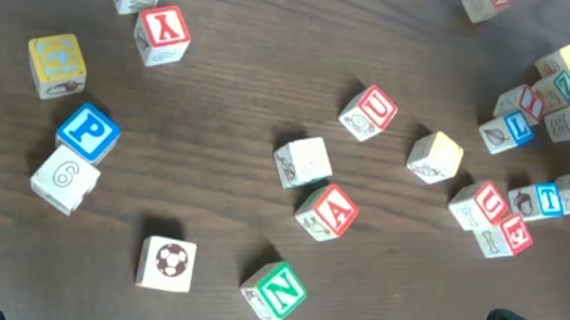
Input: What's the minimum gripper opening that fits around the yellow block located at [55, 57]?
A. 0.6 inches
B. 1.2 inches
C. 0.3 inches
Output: B
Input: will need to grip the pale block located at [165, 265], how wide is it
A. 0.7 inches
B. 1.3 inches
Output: B
